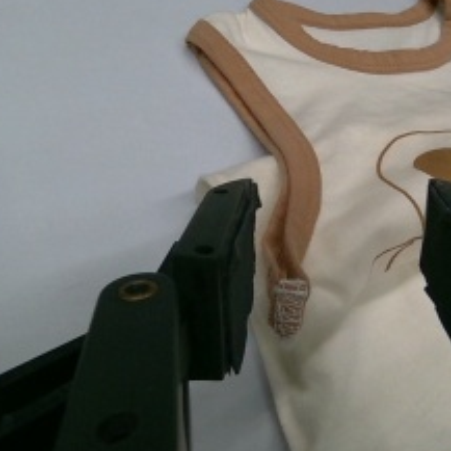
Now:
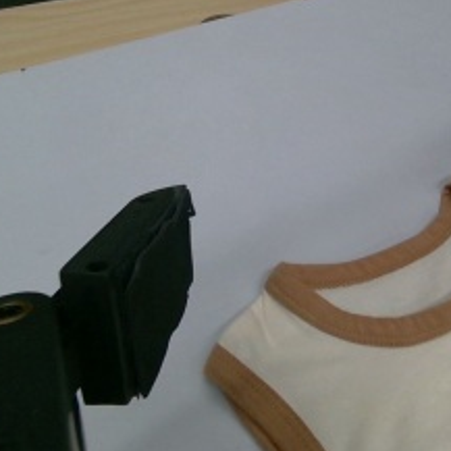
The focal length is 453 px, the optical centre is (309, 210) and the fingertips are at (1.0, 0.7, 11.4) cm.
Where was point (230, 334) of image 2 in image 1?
[214, 16]
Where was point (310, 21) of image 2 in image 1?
out of view
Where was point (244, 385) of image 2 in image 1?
[216, 44]
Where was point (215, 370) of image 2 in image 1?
[195, 30]
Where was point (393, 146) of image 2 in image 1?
out of view
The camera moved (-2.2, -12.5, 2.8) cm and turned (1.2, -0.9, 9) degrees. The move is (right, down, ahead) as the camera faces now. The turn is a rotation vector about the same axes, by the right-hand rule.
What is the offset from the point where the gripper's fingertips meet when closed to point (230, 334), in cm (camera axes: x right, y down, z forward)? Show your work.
Same point in image 1: (214, 16)
Lens distortion: small
With the camera's turn undone = (214, 16) rotated by (-1.2, 0.9, -9) degrees = (194, 44)
Disparity in y = 44 - 334 = -290 px
Pixels from centre = 44 - 210 = -166 px
Depth = (focal length · move down - pixels from centre · move ahead) / disparity = (453 · (-12.5) - (-166) · 2.8) / (-290) = (-5662.5 - (-464.8)) / (-290) = -5197.7 / (-290) = 17.9 cm
Right of the camera = (x - centre x) · depth / focal length = (230 - 309) · 17.9 / 453 = -3.1 cm
Down from the camera = (y - centre y) · depth / focal length = (334 - 210) · 17.9 / 453 = 4.9 cm
Offset = (right, down, depth) - fingertips = (-3.1, 4.9, 17.9) - (1.0, 0.7, 11.4) = (-4.1, 4.2, 6.5) cm
Between the fingers? no
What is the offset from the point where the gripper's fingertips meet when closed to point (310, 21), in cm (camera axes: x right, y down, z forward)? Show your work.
Same point in image 1: out of view, so can't triangulate
Depth ≈ 33.0 cm
Right of the camera = (x - centre x) · depth / focal length = (310 - 309) · 33.0 / 453 = 0.1 cm
Down from the camera = (y - centre y) · depth / focal length = (21 - 210) · 33.0 / 453 = -13.8 cm
Offset = (right, down, depth) - fingertips = (0.1, -13.8, 33.0) - (1.0, 0.7, 11.4) = (-0.9, -14.5, 21.6) cm
Between the fingers? no
